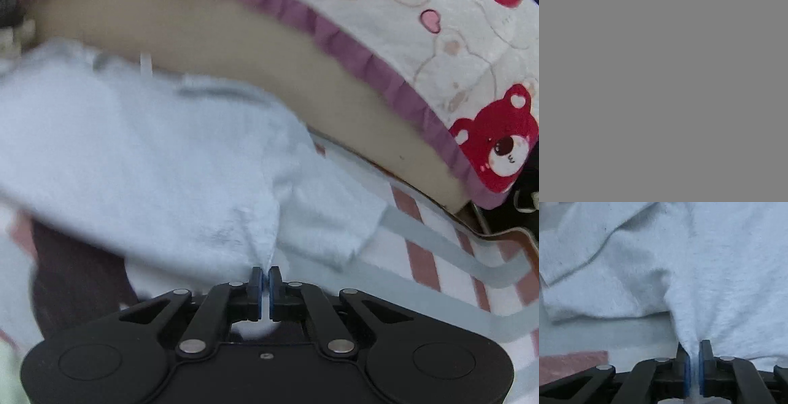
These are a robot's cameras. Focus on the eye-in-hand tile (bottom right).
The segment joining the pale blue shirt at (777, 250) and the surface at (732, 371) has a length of 16.2 centimeters.
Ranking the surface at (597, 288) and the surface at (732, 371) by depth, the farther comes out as the surface at (597, 288).
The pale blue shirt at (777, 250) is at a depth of 22.3 centimeters.
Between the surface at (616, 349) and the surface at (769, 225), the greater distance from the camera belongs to the surface at (769, 225).
